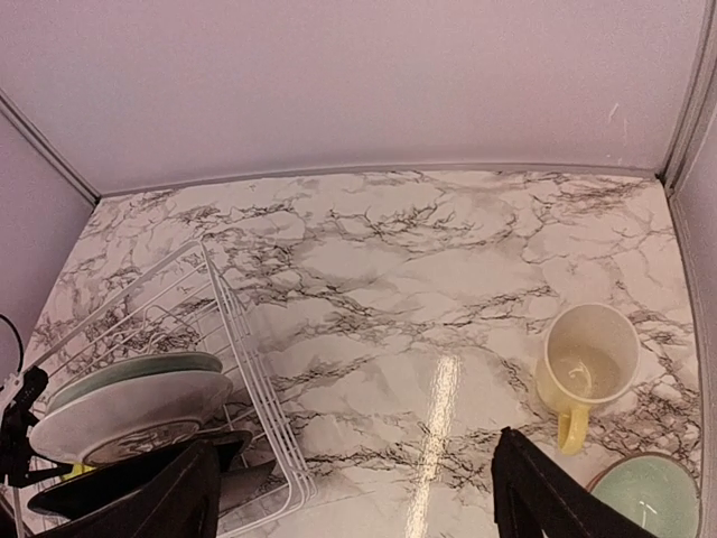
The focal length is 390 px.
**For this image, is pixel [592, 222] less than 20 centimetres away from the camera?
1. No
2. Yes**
1. No

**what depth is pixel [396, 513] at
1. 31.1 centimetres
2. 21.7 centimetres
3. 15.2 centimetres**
1. 31.1 centimetres

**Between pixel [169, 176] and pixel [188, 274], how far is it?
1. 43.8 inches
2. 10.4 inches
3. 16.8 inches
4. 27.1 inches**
2. 10.4 inches

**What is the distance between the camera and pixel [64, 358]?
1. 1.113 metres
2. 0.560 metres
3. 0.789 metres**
2. 0.560 metres

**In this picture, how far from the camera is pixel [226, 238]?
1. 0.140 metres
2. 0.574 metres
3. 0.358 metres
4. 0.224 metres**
2. 0.574 metres

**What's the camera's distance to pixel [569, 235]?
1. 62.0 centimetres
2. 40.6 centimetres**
2. 40.6 centimetres

